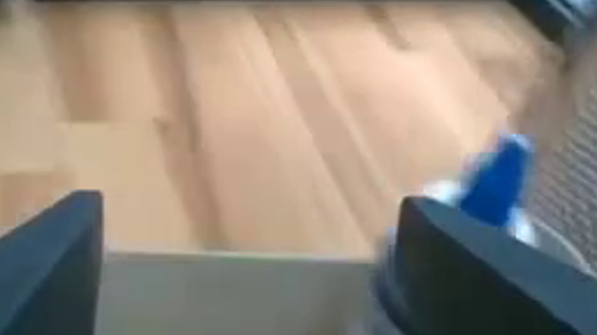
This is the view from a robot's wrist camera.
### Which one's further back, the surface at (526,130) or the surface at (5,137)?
The surface at (5,137)

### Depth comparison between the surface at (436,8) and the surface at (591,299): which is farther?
The surface at (436,8)

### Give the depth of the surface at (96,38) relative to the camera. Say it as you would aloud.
Thirty-seven centimetres

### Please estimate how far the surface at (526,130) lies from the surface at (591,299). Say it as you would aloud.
Nineteen centimetres

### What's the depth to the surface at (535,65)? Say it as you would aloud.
Forty-four centimetres

